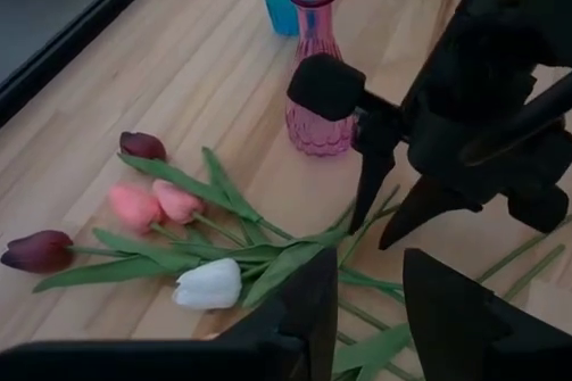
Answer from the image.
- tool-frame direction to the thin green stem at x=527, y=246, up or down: down
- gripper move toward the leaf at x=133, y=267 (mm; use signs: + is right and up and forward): (-177, -95, 164)
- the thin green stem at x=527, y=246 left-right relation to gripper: right
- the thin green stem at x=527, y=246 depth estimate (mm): 305
